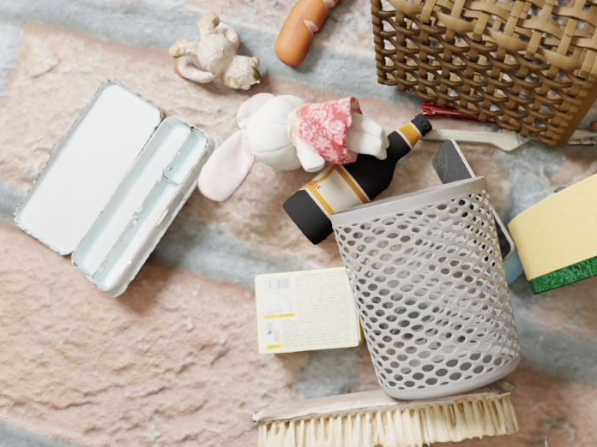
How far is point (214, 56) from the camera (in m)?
0.861
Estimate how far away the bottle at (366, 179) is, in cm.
85.6
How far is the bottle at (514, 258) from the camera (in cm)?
83.8
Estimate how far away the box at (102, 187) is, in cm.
88.7
